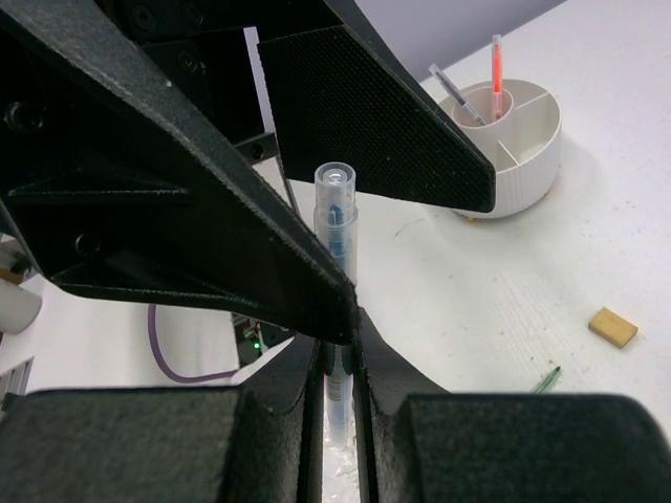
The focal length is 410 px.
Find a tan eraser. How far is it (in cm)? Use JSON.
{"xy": [606, 324], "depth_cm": 37.0}
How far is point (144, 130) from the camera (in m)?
0.073
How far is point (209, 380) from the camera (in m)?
0.521
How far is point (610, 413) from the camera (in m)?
0.032
